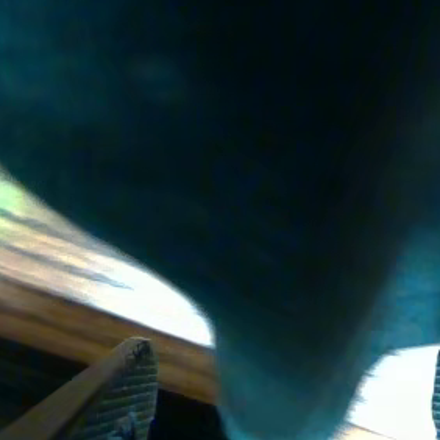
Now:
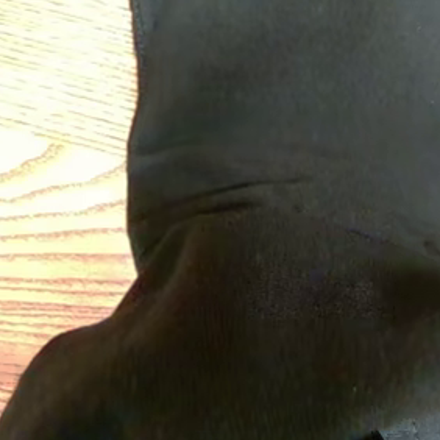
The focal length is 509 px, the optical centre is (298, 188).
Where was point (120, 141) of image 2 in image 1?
out of view
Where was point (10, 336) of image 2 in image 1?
out of view
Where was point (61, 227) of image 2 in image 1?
out of view
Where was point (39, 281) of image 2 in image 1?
out of view
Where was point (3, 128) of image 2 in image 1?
out of view
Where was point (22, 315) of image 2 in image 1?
out of view
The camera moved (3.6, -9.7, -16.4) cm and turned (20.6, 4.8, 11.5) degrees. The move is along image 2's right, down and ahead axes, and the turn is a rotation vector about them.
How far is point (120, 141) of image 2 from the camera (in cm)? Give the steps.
Match in image 1: out of view, so can't triangulate
Depth ≈ 21.6 cm
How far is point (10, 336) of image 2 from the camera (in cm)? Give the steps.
Match in image 1: out of view, so can't triangulate
Depth ≈ 23.0 cm
